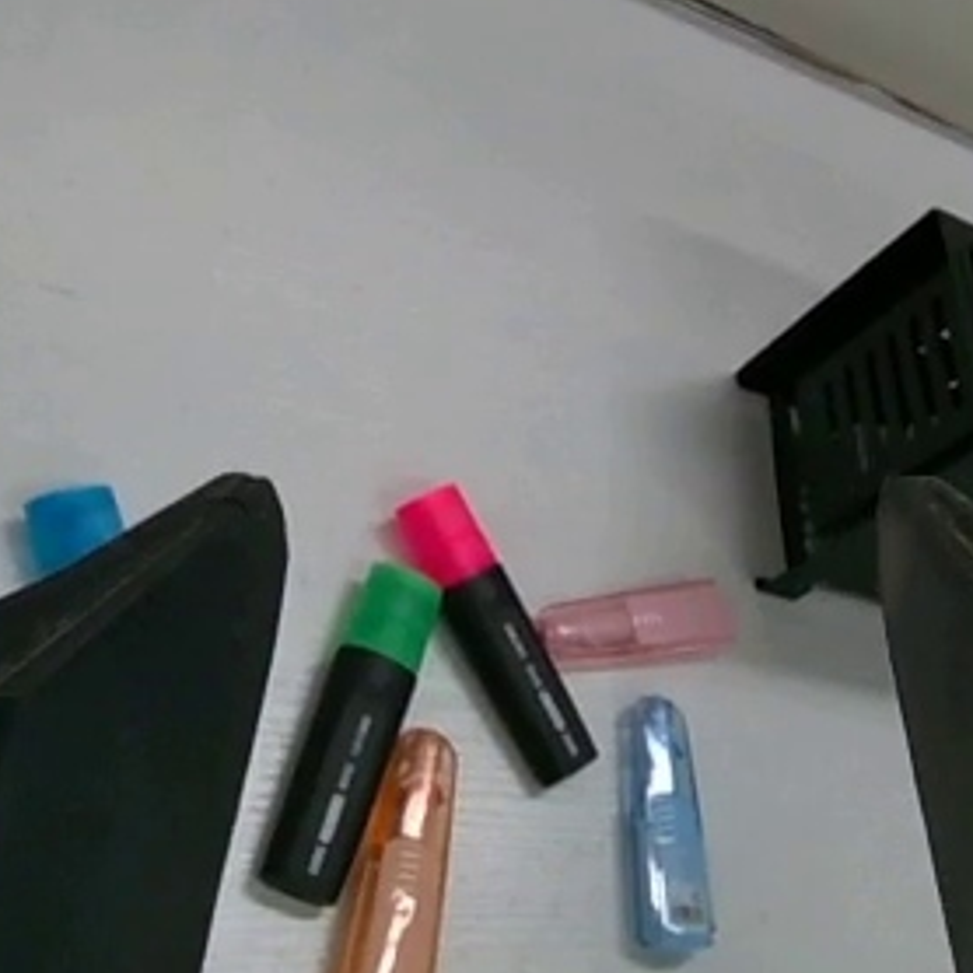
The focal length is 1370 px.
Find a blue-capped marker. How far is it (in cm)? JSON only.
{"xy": [670, 894], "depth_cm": 43.4}
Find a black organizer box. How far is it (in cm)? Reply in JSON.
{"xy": [964, 362], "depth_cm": 48.3}
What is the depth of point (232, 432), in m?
0.448
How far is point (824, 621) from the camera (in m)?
0.555
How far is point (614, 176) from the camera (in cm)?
63.1
